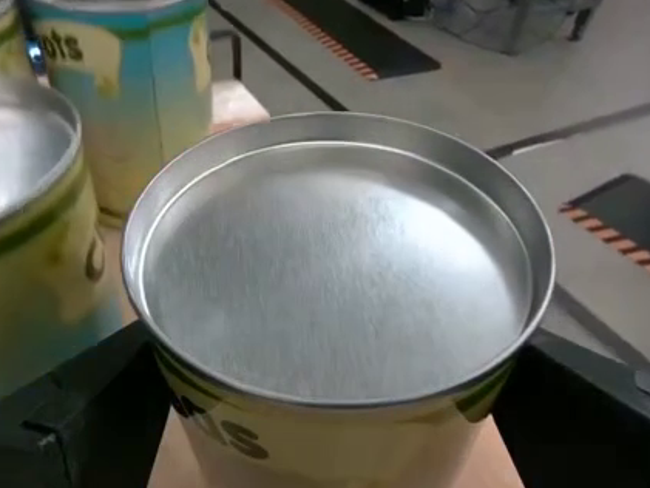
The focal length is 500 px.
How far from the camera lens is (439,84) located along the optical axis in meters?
2.526

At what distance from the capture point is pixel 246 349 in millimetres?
78

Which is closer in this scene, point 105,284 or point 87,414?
point 87,414

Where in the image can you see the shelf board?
(189, 471)

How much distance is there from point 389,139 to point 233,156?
0.115 feet

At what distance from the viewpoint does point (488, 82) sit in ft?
8.458

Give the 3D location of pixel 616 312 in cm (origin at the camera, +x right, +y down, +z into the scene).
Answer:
(87.6, 20.7, 155.3)

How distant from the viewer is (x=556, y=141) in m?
2.243

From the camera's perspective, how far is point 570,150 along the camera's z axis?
2.201 m

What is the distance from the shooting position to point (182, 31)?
180mm

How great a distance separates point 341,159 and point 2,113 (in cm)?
8.6

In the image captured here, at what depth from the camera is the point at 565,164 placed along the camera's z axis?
211.8cm

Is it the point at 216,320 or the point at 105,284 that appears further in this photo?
the point at 105,284

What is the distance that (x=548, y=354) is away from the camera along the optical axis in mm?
84

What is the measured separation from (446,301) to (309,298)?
0.024 meters

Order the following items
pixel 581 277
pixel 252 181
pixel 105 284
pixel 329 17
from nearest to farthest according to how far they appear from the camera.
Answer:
pixel 252 181 < pixel 105 284 < pixel 581 277 < pixel 329 17

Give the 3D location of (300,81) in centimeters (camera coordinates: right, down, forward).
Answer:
(-12.4, -79.2, 245.2)

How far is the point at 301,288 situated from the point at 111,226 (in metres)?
0.166
